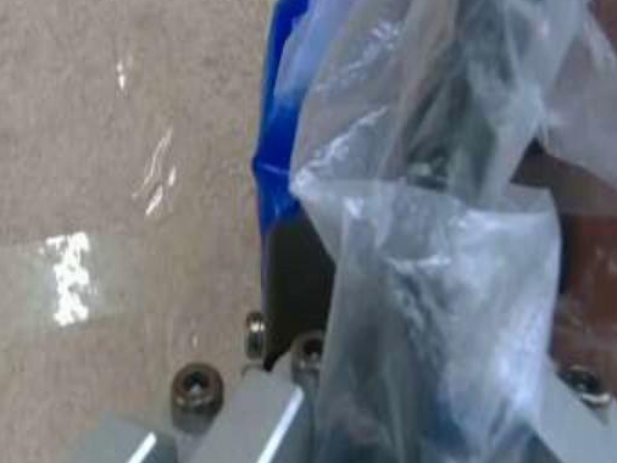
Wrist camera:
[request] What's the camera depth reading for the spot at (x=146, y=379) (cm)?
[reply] 38.2
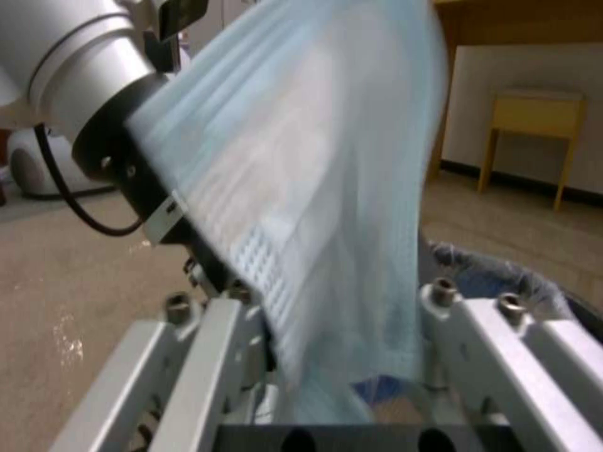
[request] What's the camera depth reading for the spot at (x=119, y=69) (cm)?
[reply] 16.8
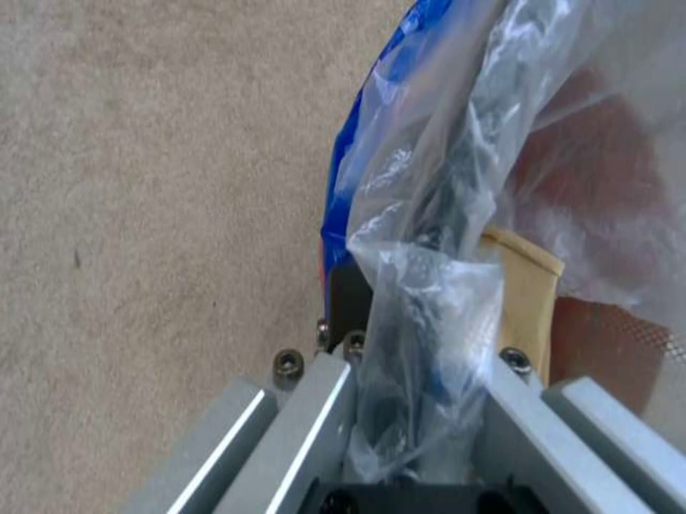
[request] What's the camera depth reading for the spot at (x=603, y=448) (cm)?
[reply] 7.0
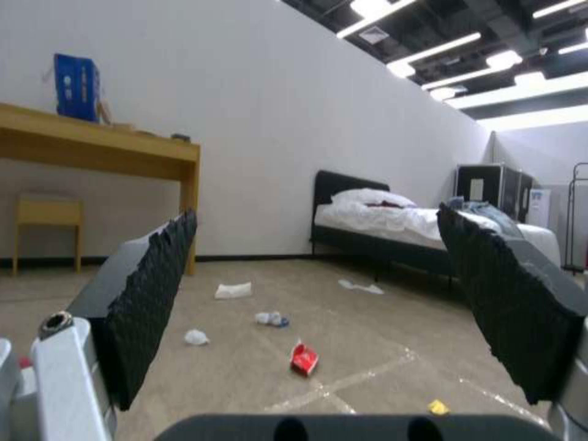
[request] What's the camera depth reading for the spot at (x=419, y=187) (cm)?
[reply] 490.3
